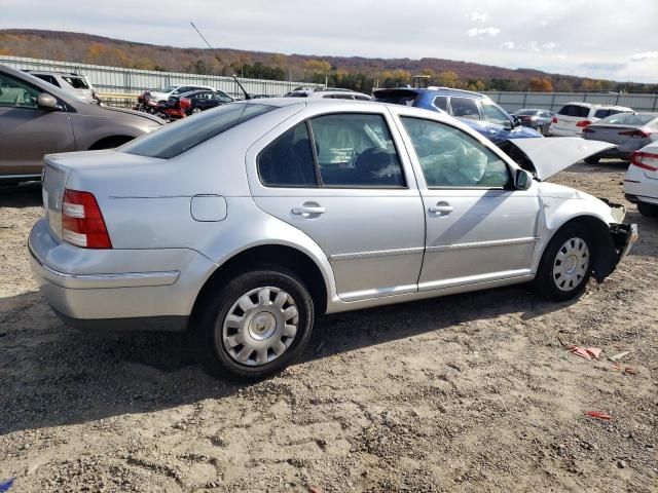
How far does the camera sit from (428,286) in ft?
12.4

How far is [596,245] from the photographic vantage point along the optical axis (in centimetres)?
473

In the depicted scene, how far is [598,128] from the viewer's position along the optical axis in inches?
565

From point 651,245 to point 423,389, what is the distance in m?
5.00

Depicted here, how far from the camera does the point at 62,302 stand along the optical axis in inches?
109

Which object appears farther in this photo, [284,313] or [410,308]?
[410,308]

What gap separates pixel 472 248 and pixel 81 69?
38.7 meters

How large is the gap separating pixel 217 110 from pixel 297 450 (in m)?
2.38

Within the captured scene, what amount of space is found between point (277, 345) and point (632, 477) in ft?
6.38

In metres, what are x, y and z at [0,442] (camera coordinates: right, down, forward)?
(-1.58, 0.94, 2.59)

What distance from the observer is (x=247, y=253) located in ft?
9.92

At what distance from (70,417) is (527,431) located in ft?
7.95

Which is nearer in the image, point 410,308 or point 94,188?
point 94,188

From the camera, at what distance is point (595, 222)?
462 centimetres

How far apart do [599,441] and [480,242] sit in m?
1.54

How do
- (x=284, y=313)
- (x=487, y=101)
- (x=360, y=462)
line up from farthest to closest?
(x=487, y=101), (x=284, y=313), (x=360, y=462)

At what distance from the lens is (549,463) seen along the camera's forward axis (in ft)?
8.66

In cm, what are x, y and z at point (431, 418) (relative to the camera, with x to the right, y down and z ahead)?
(56, 95, 295)

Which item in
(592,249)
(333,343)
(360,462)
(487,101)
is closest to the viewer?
(360,462)

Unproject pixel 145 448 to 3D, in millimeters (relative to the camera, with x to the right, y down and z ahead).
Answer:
(-889, 978, 2598)

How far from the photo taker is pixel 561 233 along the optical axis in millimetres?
4422

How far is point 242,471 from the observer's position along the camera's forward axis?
8.13 feet

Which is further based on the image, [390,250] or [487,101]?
[487,101]
